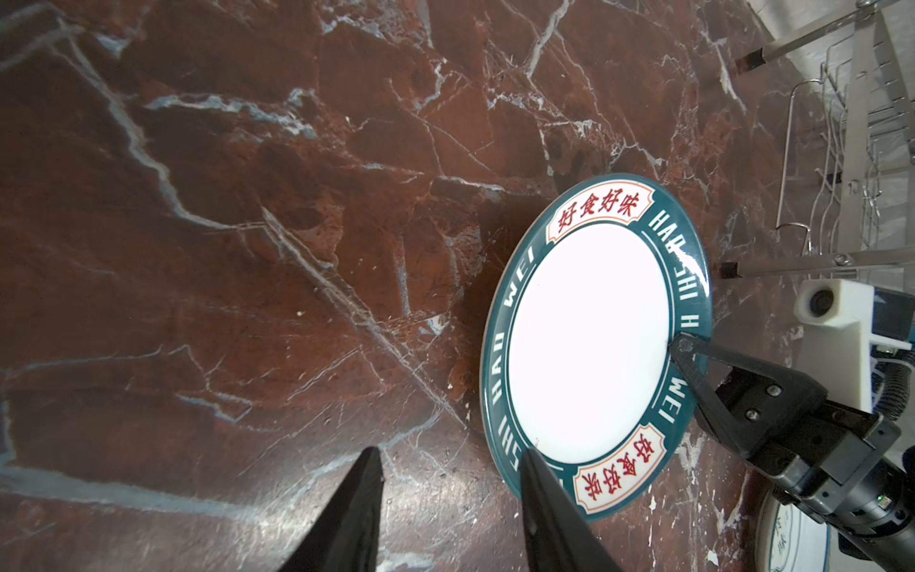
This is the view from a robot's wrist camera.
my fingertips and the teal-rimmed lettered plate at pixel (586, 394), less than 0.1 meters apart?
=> no
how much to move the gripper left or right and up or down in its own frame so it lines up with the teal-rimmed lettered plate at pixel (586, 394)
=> right: 0.090 meters, then down: 0.072 meters
